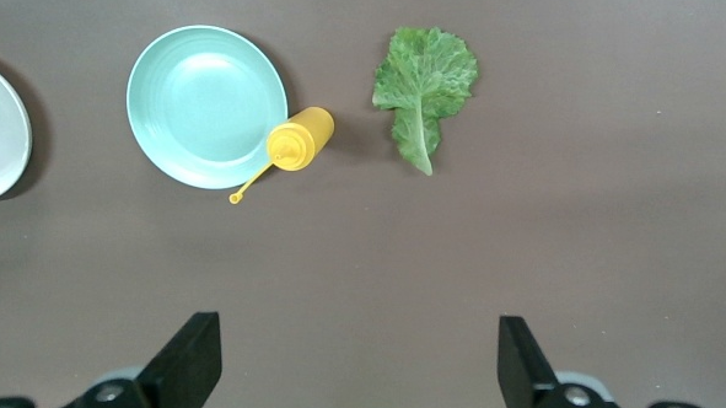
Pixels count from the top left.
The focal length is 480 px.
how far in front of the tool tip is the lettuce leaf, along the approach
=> 41.3 cm
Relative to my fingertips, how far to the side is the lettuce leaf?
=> Right: 5.1 cm
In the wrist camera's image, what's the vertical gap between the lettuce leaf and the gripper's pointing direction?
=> Up: 10.3 cm
